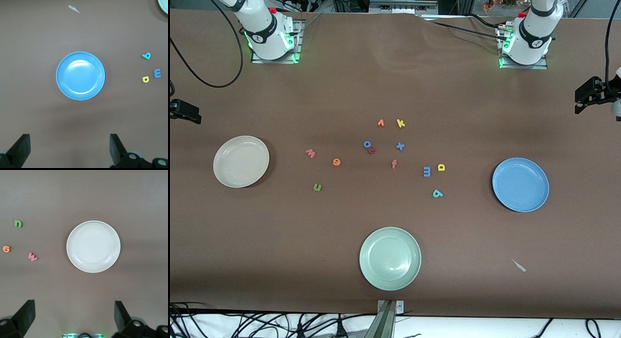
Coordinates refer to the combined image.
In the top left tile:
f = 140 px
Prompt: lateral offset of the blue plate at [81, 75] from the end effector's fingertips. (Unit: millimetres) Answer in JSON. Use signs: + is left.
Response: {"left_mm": -19}

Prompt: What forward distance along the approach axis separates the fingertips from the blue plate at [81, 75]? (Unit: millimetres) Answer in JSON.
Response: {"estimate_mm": 409}

